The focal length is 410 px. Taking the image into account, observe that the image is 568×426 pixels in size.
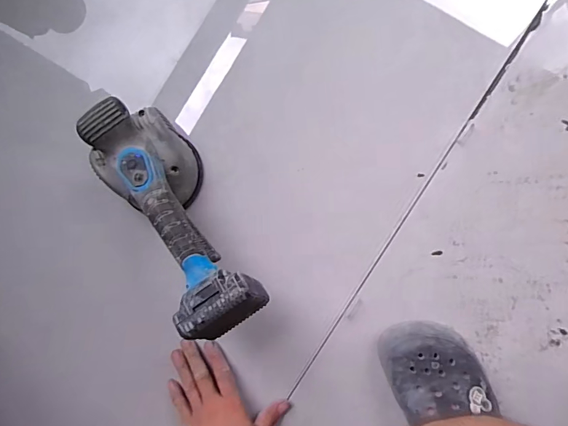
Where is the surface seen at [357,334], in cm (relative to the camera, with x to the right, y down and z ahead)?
(9.6, 16.0, 54.6)

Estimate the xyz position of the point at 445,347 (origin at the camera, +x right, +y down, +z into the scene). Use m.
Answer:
(0.192, 0.161, 0.500)

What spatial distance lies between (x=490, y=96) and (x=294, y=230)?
30.9 centimetres

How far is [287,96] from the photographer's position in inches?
22.32

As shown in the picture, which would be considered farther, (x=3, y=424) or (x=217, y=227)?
(x=3, y=424)

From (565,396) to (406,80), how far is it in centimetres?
44.8

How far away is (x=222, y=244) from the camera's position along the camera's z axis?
21.76 inches

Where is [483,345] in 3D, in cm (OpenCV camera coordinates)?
(25.6, 17.0, 53.9)

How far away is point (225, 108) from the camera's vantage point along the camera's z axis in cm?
56.1

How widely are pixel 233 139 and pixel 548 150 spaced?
0.411 metres

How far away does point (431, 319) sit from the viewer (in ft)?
1.767

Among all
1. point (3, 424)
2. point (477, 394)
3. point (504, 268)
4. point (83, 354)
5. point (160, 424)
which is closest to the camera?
point (477, 394)

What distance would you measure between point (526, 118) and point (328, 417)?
1.537 ft

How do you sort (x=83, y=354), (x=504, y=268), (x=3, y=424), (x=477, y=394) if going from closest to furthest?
1. (x=477, y=394)
2. (x=504, y=268)
3. (x=3, y=424)
4. (x=83, y=354)

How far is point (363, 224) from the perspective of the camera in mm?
558

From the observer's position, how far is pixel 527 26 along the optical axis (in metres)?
0.538

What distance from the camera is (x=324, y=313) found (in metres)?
0.547

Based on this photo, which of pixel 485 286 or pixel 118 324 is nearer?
pixel 485 286

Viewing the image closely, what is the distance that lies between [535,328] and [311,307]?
0.285 m

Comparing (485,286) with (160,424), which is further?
(160,424)

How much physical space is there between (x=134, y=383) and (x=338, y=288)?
52.7 cm

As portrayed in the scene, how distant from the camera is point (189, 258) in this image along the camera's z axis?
0.436 m

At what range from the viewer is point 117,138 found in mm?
469
